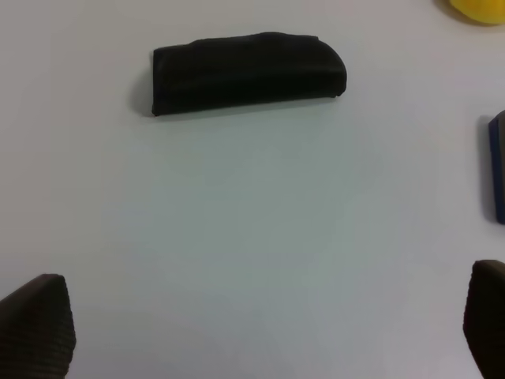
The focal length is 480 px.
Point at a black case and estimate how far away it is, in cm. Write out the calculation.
Pixel: (265, 67)
Edge pixels: (153, 80), (341, 60)
Size in the image = √((341 - 153)² + (80 - 60)²) = 189 px
Real size ≈ 16.8 cm
Depth = focal length · real size / size in the image = 480 · 16.8 / 189 = 42.7 cm
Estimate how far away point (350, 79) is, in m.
0.475
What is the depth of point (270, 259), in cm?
39.5
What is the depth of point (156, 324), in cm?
36.3
